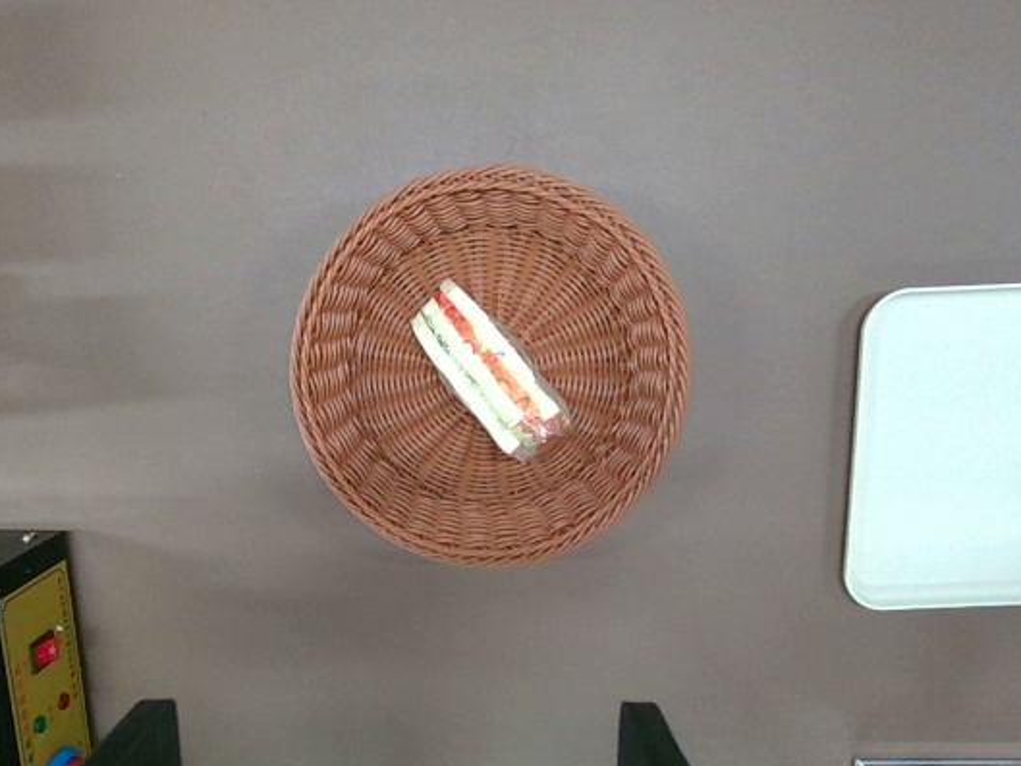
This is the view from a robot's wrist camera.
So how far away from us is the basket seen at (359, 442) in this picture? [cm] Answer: Around 60.0 centimetres
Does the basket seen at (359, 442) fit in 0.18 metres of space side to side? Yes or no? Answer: No
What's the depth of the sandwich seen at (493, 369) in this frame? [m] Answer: Around 0.504 metres
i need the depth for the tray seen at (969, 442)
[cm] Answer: Around 60.4 centimetres
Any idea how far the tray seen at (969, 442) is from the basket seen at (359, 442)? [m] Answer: Around 0.494 metres
